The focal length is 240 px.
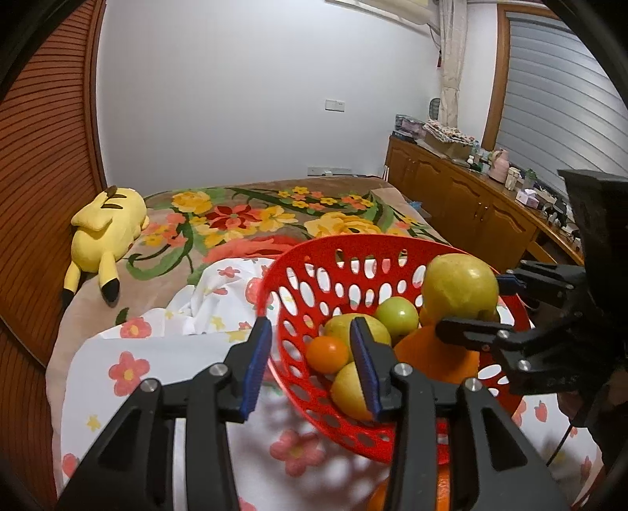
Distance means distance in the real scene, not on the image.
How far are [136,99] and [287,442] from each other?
6.910 feet

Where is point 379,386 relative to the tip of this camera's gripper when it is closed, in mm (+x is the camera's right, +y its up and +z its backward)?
(23, -8, 58)

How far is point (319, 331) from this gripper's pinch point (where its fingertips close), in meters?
0.111

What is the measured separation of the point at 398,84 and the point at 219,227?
2.016m

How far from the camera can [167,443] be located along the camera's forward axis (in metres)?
0.050

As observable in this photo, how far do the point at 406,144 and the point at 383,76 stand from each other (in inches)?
26.28

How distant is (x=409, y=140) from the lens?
1.802m

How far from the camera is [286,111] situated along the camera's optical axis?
1631 mm

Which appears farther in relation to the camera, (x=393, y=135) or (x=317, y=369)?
(x=393, y=135)

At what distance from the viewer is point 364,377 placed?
0.088m

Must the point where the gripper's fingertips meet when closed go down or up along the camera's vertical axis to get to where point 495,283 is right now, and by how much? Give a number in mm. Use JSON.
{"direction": "up", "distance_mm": 19}

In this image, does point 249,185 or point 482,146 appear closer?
point 249,185

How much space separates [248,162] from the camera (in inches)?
71.56

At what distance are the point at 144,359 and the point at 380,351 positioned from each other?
0.803 ft

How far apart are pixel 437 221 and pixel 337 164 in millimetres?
1014

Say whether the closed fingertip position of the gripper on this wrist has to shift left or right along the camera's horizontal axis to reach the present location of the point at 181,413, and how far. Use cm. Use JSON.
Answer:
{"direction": "left", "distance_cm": 4.4}

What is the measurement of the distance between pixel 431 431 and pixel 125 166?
7.349ft

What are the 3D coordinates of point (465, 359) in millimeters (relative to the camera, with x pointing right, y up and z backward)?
(123, -79, -153)

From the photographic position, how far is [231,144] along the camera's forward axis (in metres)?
1.672

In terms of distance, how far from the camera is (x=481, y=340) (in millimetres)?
113

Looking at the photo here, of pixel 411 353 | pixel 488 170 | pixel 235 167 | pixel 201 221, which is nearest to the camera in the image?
pixel 411 353

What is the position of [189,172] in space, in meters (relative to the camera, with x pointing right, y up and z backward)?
(-0.994, 0.722, -1.693)

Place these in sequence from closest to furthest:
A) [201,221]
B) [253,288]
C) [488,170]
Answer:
[253,288] → [201,221] → [488,170]

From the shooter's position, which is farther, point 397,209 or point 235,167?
point 235,167

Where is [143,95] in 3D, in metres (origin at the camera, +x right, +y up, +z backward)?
(-1.244, 1.226, -1.132)

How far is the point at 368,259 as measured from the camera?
0.283m

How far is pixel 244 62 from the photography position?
4.136 feet
